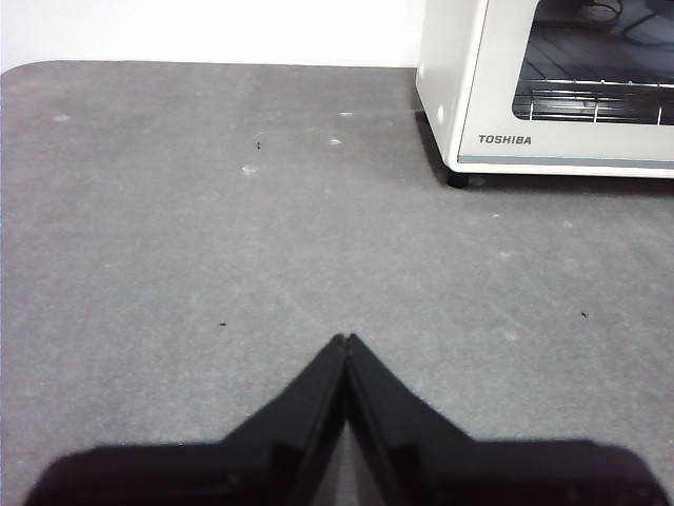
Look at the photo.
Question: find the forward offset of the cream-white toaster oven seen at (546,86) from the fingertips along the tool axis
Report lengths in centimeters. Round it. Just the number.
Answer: 26

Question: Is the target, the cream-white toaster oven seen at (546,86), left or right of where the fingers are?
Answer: right

